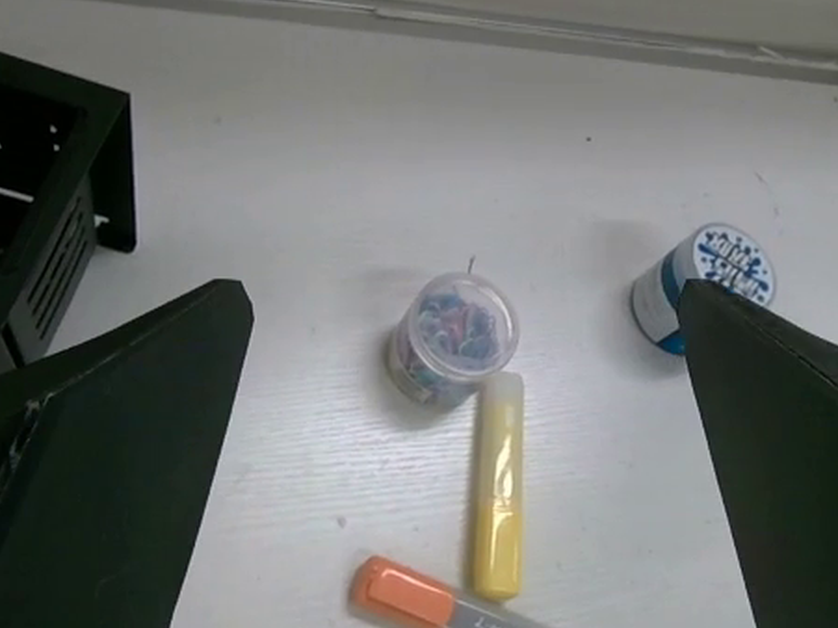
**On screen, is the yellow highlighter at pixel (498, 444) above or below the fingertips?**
The yellow highlighter at pixel (498, 444) appears below the fingertips in the image.

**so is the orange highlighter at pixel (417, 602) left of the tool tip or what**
yes

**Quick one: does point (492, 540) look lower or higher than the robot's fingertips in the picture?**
Point (492, 540) is lower in the picture.

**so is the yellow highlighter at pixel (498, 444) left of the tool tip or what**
no

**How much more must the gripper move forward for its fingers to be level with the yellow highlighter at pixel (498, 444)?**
About 7.1 centimeters, forward only.

